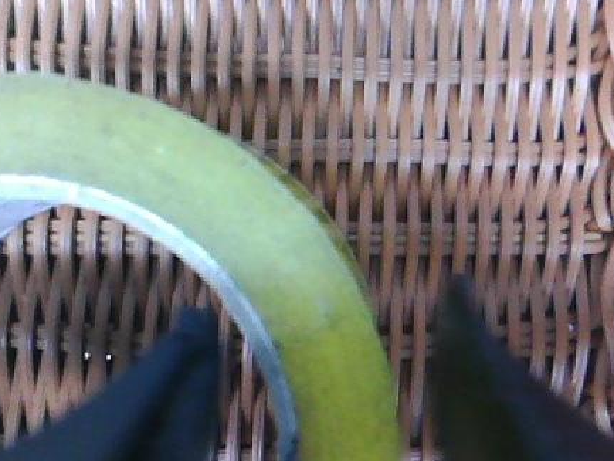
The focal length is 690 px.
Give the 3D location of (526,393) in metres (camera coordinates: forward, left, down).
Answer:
(0.091, -0.029, 0.021)

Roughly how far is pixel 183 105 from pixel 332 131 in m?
0.034

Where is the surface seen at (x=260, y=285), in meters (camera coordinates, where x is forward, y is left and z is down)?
(0.100, 0.007, 0.008)

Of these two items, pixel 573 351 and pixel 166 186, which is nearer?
pixel 166 186

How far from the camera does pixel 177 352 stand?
10.1 cm

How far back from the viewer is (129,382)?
94mm

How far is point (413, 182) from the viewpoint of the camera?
6.08 inches

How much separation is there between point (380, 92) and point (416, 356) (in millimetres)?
59

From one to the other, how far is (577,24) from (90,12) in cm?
10.8

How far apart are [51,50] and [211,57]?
3.5 cm

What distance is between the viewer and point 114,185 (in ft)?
0.328

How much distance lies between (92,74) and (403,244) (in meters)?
0.078

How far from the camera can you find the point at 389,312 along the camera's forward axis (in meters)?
0.154

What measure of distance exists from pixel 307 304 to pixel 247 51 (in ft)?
0.243

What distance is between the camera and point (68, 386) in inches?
6.15

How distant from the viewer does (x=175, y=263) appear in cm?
15.6

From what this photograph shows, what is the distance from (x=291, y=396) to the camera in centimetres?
10.1

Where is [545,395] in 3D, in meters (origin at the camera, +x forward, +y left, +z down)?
(0.091, -0.031, 0.022)

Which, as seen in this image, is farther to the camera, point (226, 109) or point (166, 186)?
point (226, 109)

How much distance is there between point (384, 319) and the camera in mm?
155

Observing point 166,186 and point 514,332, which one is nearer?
point 166,186
